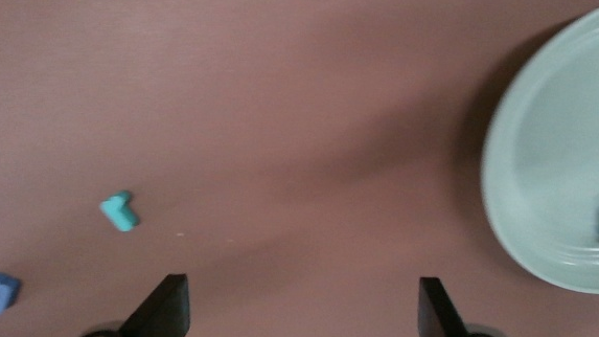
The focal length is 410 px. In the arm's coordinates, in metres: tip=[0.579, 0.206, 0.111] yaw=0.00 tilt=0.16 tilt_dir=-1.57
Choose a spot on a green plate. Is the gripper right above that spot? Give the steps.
Green plate: at (540, 200)
Spot straight below the gripper: (316, 181)
Error right in the image: about 0.154 m
Error up in the image: about -0.015 m
Image right, in the arm's axes = (cos(yaw), sin(yaw)) = (cos(0.00), sin(0.00)) = (1.000, 0.000)
Image up, in the arm's axes = (-sin(yaw), cos(yaw)) = (0.000, 1.000)
Move = error right * image right + error up * image up = 0.154 * (1.000, 0.000) + (-0.015) * (0.000, 1.000) = (0.154, -0.015) m
Goal = tip + move = (0.579, 0.206) + (0.154, -0.015) = (0.733, 0.191) m
Length of the move = sqrt(0.154^2 + (-0.015)^2) = 0.155 m
Lined up (within 0.02 m)? 0.155 >= 0.02, so no
